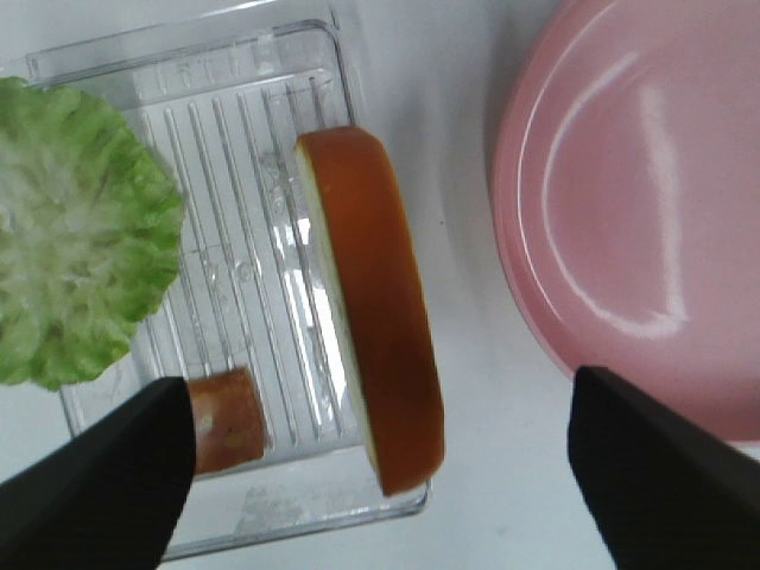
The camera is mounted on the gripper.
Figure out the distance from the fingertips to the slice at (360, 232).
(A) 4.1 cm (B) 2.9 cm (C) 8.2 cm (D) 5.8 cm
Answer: A
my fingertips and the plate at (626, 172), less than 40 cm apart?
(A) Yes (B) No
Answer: A
